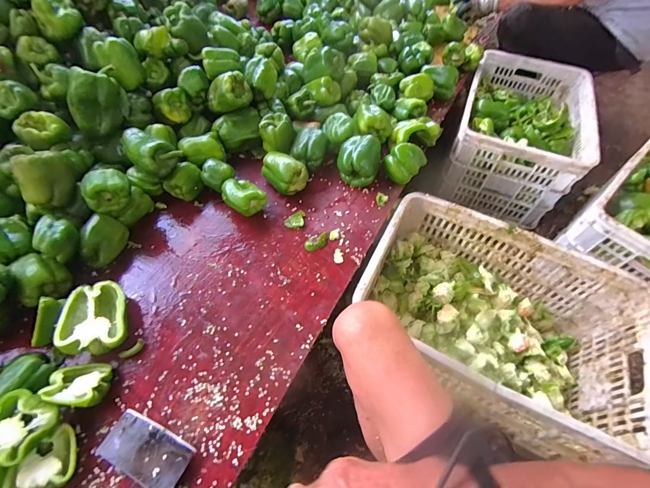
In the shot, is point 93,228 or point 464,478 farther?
point 93,228

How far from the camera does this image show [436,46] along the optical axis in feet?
3.662

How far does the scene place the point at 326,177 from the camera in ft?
2.542

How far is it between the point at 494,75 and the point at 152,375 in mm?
1349

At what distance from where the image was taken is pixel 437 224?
79.0 cm

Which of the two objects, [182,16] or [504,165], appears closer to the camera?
[182,16]

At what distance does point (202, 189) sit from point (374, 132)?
432 mm

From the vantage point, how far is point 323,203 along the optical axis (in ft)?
2.415

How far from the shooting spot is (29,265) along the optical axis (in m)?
0.539

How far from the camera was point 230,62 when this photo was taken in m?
0.730

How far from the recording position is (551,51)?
1037 millimetres

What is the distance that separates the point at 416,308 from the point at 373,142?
39.6 centimetres

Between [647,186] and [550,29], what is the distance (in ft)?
1.852

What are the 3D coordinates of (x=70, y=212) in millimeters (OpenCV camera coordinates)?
(-498, -61, 634)

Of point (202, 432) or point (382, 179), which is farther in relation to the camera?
point (382, 179)

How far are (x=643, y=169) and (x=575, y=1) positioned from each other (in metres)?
0.603

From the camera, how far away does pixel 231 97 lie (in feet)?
2.323

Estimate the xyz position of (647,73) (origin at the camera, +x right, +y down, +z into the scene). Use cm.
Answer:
(135.6, -71.7, 135.5)

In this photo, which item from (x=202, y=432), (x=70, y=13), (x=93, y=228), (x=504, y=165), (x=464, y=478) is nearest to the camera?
(x=464, y=478)

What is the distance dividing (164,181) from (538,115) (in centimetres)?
112.1

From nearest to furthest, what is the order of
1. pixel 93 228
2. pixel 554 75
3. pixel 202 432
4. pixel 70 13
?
pixel 202 432 → pixel 93 228 → pixel 70 13 → pixel 554 75

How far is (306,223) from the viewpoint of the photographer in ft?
2.293

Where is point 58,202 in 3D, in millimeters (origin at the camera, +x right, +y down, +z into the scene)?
(-498, -77, 603)
